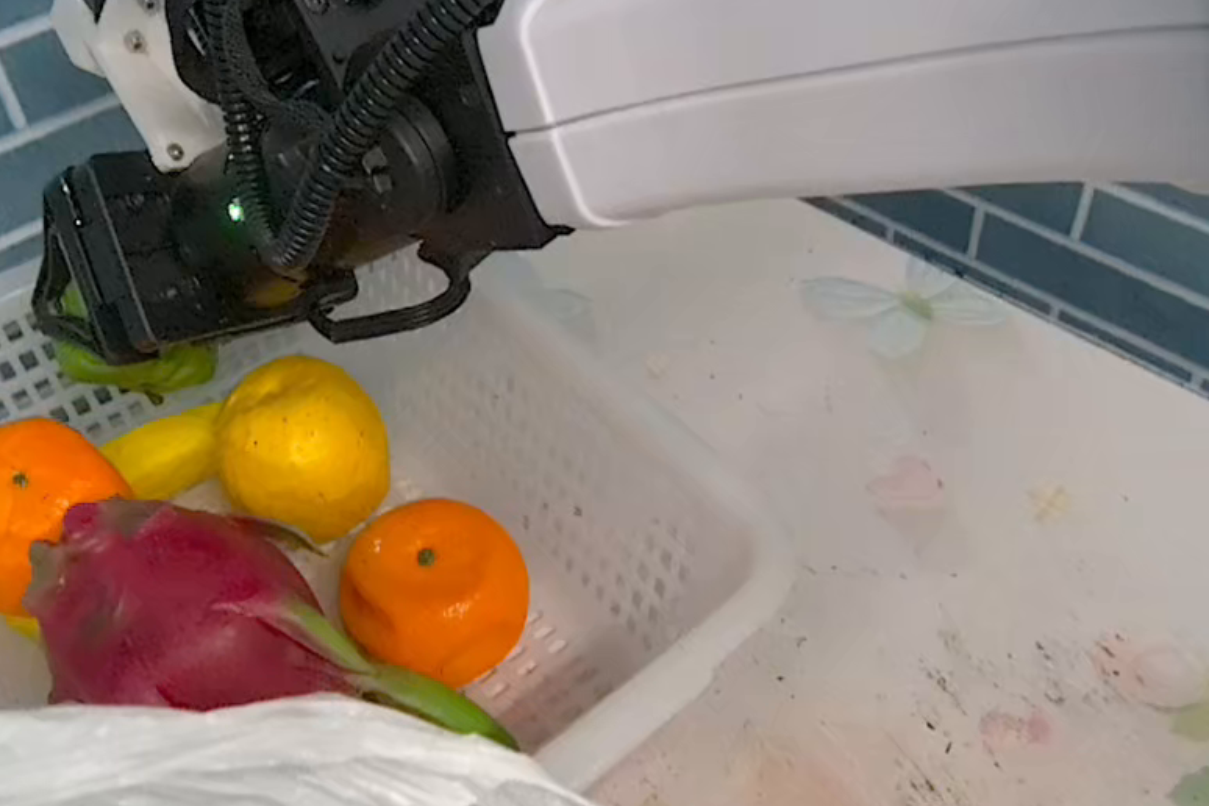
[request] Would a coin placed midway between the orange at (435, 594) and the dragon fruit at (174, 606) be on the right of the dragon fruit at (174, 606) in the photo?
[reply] Yes.
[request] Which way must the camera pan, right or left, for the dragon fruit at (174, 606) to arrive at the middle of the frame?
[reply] Left.
